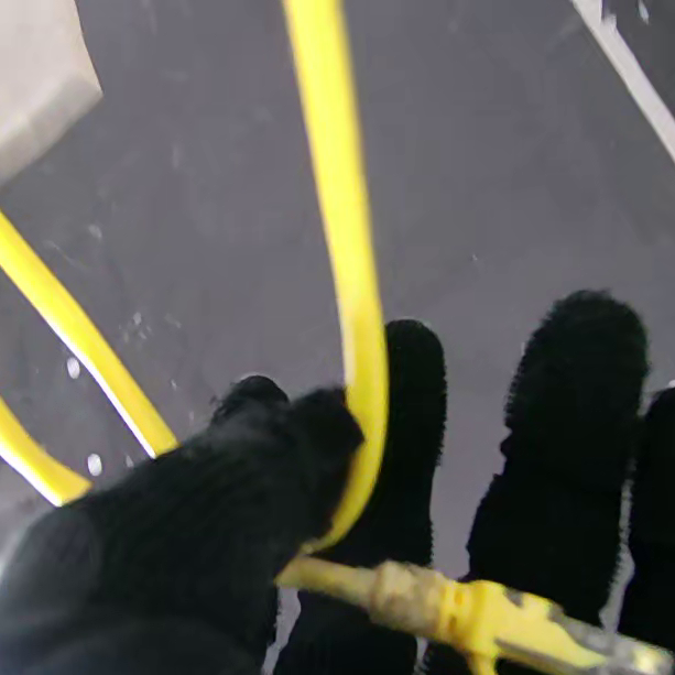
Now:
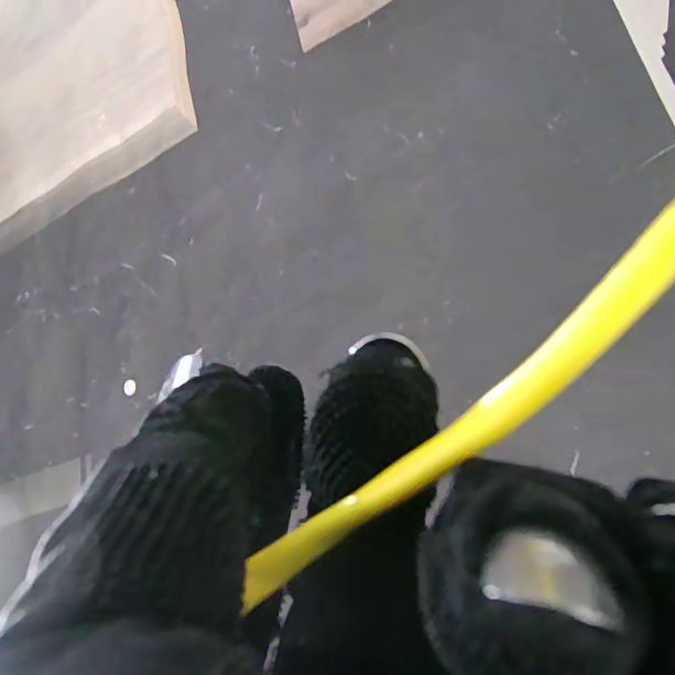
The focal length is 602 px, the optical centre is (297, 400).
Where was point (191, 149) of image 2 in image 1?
[99, 114]
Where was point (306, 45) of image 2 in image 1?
out of view
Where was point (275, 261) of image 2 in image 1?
[200, 213]
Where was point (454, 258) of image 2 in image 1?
[375, 176]
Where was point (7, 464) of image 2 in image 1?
out of view
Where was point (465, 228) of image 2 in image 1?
[382, 144]
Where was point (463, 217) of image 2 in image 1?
[378, 133]
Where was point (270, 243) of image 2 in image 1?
[192, 196]
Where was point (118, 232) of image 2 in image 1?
[38, 213]
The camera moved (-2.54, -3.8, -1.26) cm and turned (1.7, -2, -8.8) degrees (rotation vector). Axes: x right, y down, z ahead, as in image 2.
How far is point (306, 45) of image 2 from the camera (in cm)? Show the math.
Same point in image 1: out of view, so can't triangulate
Depth ~ 66.4 cm
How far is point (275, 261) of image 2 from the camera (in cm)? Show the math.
Same point in image 1: (200, 213)
Lens distortion: small
Without the rotation = (200, 213) rotated by (-1.7, 2, 8.8) degrees = (250, 222)
Parallax in y = 222 - 261 = -39 px
Pixels from centre = 222 - 400 = -178 px
Depth = (focal length * move down - pixels from centre * move ahead) / parallax = (602 * (-3.8) - (-178) * (-1.26)) / (-39) = (-2287.6 - 224.28) / (-39) = -2511.88 / (-39) = 64.4 cm
